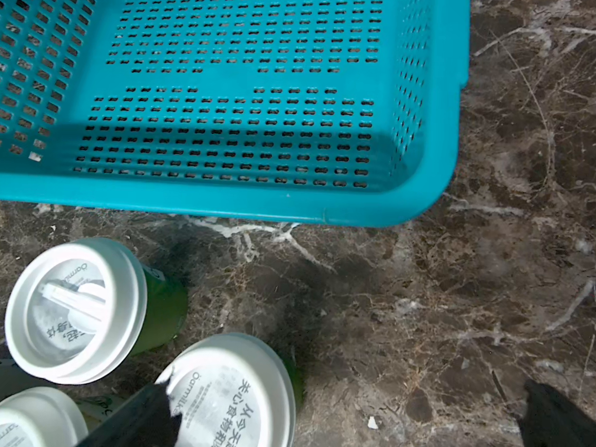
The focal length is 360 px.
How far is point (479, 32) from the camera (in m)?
0.28
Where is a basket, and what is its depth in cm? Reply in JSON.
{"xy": [192, 42], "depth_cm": 32.2}
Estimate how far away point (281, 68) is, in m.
0.30
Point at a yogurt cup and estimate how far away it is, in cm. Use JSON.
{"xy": [93, 308], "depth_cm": 19.1}
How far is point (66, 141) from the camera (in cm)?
31.1
